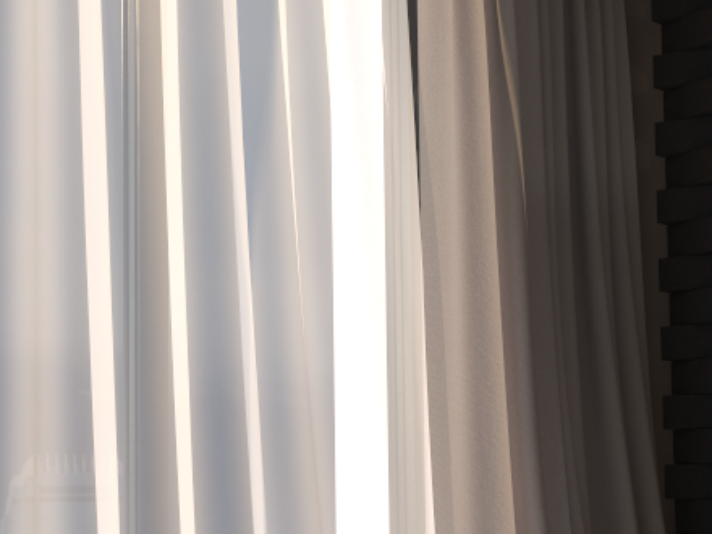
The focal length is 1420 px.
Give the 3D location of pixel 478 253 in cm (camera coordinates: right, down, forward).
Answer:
(30, -3, 351)

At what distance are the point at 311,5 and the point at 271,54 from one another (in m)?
0.20

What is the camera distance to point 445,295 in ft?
11.2

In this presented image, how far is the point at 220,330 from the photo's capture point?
2.87m

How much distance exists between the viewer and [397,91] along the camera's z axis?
11.2ft

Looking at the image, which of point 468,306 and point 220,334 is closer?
point 220,334

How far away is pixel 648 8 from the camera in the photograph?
168 inches

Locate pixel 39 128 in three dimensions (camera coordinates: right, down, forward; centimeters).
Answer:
(-52, -23, 260)

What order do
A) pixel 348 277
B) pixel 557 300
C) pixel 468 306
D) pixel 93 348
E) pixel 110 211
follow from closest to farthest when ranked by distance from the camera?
pixel 93 348 < pixel 110 211 < pixel 348 277 < pixel 468 306 < pixel 557 300

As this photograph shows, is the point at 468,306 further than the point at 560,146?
No

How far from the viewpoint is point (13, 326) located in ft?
8.20

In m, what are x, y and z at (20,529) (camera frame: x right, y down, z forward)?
(-0.54, 0.43, 2.47)

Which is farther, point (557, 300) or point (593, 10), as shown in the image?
point (593, 10)

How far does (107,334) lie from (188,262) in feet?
1.10

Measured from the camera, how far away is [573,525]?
11.9ft

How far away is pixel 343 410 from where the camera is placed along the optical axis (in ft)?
10.3

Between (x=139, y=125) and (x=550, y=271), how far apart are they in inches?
53.7

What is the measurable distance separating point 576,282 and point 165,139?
5.01ft

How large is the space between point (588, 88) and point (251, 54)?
4.06 feet

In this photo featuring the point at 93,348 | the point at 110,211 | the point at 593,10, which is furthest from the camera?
the point at 593,10

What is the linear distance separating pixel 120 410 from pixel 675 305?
1877 millimetres

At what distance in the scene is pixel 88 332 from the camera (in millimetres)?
2590

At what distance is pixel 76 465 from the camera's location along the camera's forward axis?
257 centimetres
